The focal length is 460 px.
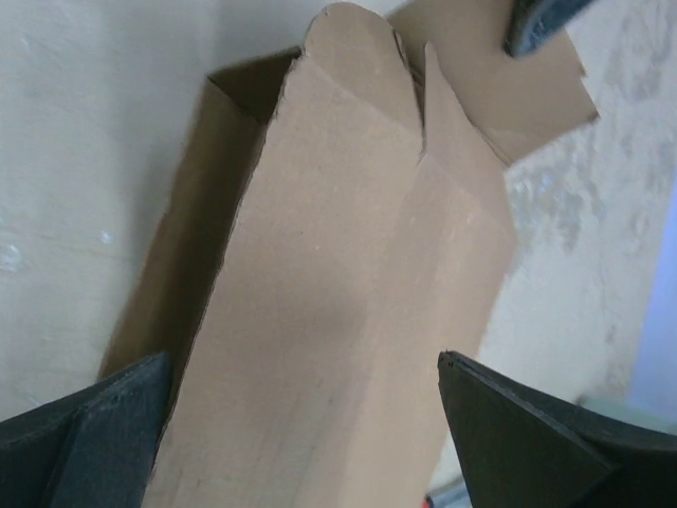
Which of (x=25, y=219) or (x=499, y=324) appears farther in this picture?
(x=499, y=324)

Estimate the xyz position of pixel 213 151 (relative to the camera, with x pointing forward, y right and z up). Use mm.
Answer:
(260, -72, 58)

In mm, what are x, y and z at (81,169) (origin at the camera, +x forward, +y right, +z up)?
(225, -131, 43)

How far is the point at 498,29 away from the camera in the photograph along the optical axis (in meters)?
0.209

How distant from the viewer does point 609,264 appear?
1.692 ft

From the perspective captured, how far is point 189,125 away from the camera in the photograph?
0.250 meters

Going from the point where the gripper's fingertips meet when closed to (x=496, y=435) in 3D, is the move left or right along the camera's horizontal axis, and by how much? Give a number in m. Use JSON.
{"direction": "right", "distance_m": 0.044}

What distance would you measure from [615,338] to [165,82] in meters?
0.558

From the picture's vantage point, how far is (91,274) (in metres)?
0.238

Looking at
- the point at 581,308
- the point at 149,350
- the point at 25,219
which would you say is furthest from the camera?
the point at 581,308

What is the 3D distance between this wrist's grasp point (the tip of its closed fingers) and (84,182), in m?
0.158

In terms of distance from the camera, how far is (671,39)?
48.6 cm

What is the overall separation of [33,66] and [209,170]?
97 mm

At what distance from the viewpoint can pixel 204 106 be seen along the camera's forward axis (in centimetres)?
25.2

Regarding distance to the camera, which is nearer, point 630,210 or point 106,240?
point 106,240

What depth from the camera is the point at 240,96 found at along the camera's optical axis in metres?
0.259

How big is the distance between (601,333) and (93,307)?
1.737 ft

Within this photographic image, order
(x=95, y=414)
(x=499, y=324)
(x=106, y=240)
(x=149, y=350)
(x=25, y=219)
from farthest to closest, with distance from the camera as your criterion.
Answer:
1. (x=499, y=324)
2. (x=149, y=350)
3. (x=106, y=240)
4. (x=25, y=219)
5. (x=95, y=414)

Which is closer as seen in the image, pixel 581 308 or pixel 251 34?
pixel 251 34

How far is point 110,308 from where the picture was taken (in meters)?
0.246

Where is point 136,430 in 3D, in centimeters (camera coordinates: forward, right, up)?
(10.7, -4.9, -4.3)

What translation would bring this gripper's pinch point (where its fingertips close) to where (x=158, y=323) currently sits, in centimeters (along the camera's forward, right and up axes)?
(11.5, -9.5, -1.2)

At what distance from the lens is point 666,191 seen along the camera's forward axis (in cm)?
55.0

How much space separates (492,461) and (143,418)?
0.273 ft

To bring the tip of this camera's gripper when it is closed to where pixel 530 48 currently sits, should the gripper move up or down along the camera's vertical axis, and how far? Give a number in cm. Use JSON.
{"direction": "up", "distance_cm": 12.0}

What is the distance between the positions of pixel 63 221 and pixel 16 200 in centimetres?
2.3

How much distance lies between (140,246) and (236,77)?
0.108 metres
